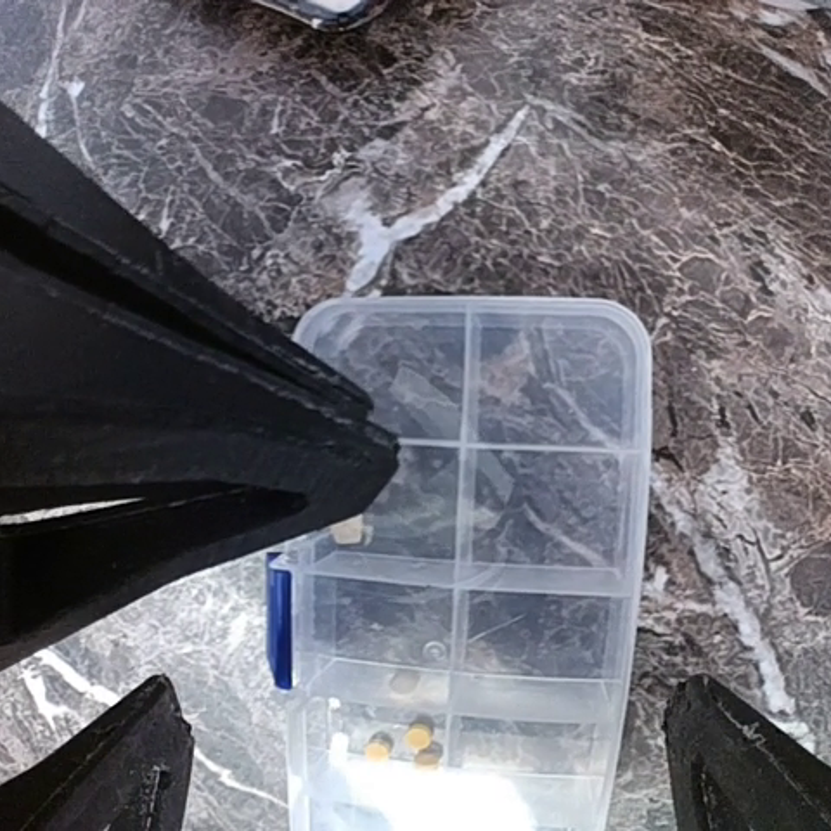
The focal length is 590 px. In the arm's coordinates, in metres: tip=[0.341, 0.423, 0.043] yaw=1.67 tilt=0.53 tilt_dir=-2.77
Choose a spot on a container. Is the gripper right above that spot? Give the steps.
Container: at (461, 627)
Where the gripper would land: (449, 665)
Gap right in the picture ≈ 0.003 m
Gap up in the picture ≈ 0.009 m
Picture right, in the arm's axes = (cos(yaw), sin(yaw)) = (cos(1.67), sin(1.67)) = (-0.099, 0.995)
Picture up, in the arm's axes = (-sin(yaw), cos(yaw)) = (-0.995, -0.099)
Move = gap right × picture right + gap up × picture up = 0.003 × (-0.099, 0.995) + 0.009 × (-0.995, -0.099) = (-0.009, 0.002) m
Target = tip + move = (0.341, 0.423) + (-0.009, 0.002) = (0.332, 0.425) m
Distance to move = √((-0.009)² + 0.002²) = 0.009 m
Lined up (within 0.02 m)? 0.009 < 0.02, so yes
